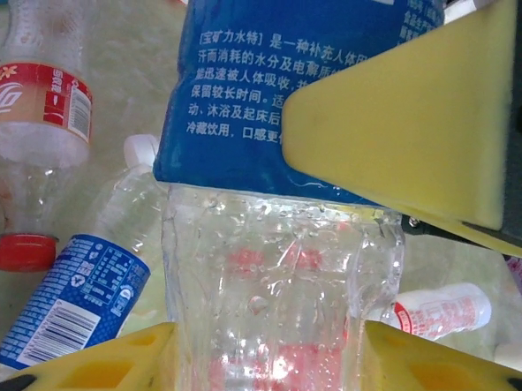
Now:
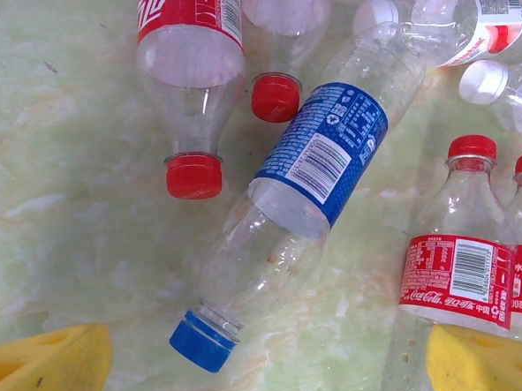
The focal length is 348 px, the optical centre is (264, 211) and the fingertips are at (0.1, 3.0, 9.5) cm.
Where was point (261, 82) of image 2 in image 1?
[4, 242]
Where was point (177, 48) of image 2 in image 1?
out of view
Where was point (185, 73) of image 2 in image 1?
out of view
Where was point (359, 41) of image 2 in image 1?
[118, 185]
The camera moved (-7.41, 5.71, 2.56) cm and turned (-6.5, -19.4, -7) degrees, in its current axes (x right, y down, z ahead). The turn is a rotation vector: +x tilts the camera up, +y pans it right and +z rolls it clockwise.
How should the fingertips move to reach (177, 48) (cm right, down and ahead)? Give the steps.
Match in image 1: out of view, so can't triangulate
Depth ≈ 18.0 cm
Right of the camera = (x - centre x) * depth / focal length = (177 - 264) * 18.0 / 348 = -4.5 cm
Down from the camera = (y - centre y) * depth / focal length = (48 - 211) * 18.0 / 348 = -8.4 cm
Offset = (right, down, depth) - fingertips = (-4.5, -8.4, 18.0) - (0.1, 3.0, 9.5) = (-4.6, -11.4, 8.5) cm
Is that point where the fingertips would close? no
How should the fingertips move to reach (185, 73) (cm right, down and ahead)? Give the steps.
Match in image 1: out of view, so can't triangulate
Depth ≈ 18.4 cm
Right of the camera = (x - centre x) * depth / focal length = (185 - 264) * 18.4 / 348 = -4.2 cm
Down from the camera = (y - centre y) * depth / focal length = (73 - 211) * 18.4 / 348 = -7.3 cm
Offset = (right, down, depth) - fingertips = (-4.2, -7.3, 18.4) - (0.1, 3.0, 9.5) = (-4.3, -10.3, 8.9) cm
Is that point where the fingertips would close? no
